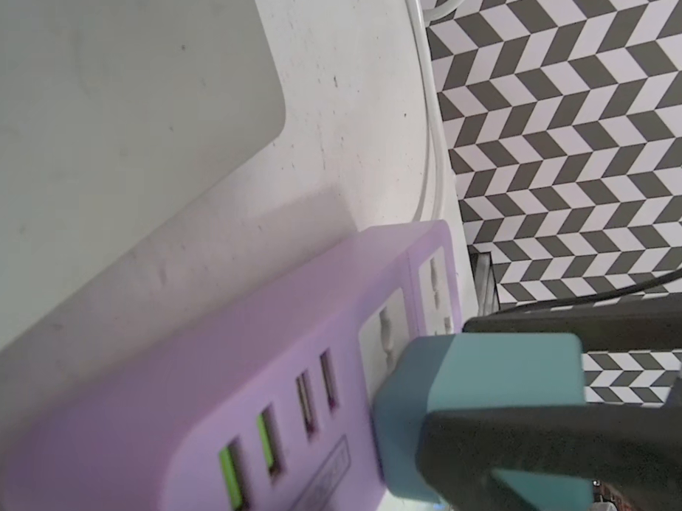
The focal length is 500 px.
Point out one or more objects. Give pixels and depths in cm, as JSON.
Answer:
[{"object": "strip", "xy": [196, 390], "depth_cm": 7.8}]

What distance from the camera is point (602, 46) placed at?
37.0 centimetres

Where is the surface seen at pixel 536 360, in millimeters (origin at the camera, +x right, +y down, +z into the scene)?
(49, 25, 127)

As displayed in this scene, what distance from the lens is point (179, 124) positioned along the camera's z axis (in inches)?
3.67

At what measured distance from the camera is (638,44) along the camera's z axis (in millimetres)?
364

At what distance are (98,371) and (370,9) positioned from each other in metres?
0.232

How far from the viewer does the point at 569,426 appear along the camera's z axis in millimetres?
93

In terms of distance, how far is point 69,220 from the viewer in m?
0.071

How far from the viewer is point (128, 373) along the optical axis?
0.087 m

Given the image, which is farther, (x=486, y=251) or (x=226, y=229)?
(x=486, y=251)

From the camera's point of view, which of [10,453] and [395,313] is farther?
[395,313]

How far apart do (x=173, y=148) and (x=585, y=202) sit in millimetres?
436

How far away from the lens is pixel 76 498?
0.215ft

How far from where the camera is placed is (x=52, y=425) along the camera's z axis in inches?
2.93

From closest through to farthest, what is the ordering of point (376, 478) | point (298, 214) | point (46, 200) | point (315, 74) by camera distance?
1. point (46, 200)
2. point (376, 478)
3. point (298, 214)
4. point (315, 74)

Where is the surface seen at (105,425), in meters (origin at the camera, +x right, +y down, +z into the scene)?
(-0.035, 0.024, 0.072)

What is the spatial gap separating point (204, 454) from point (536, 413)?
6.6cm

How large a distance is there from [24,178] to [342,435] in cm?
7.6
